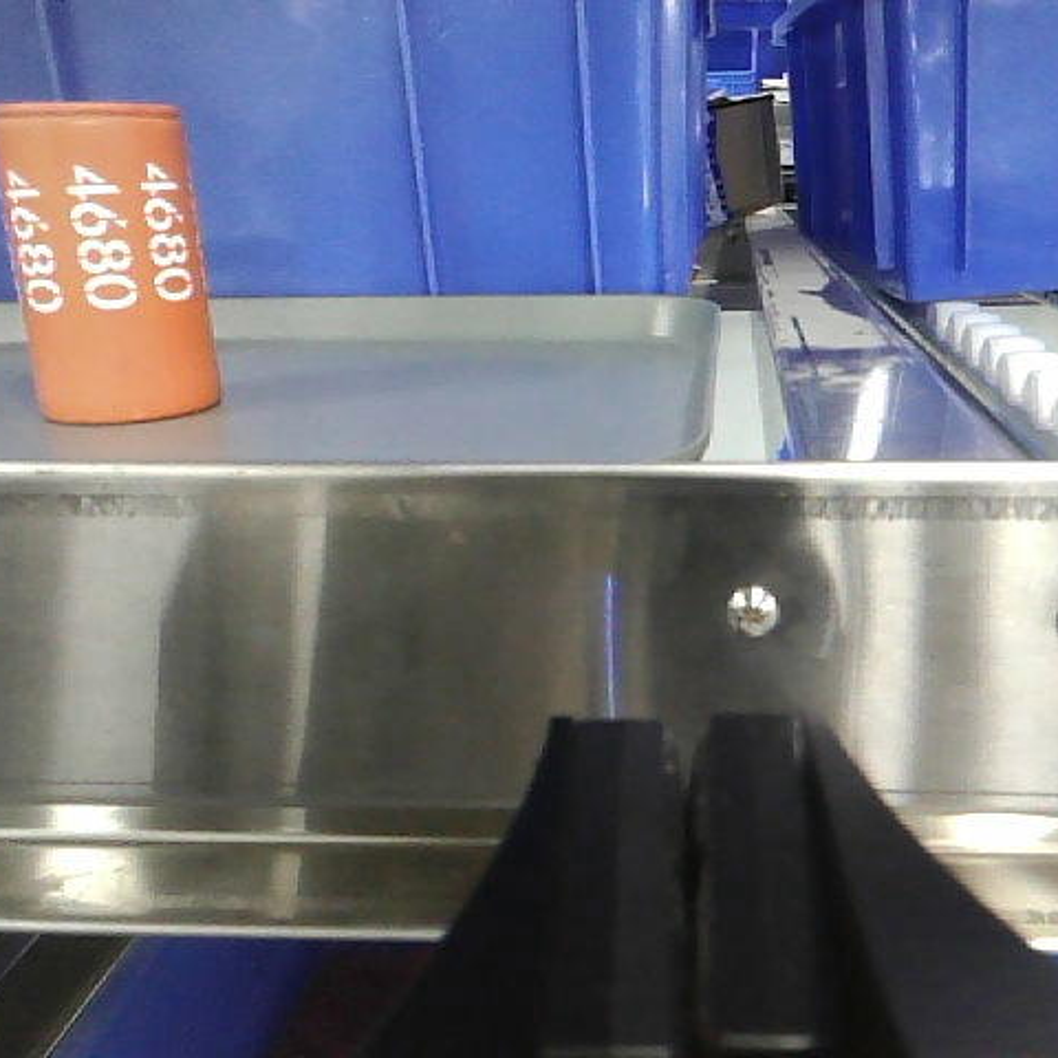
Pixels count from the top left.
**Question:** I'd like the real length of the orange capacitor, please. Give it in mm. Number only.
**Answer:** 80

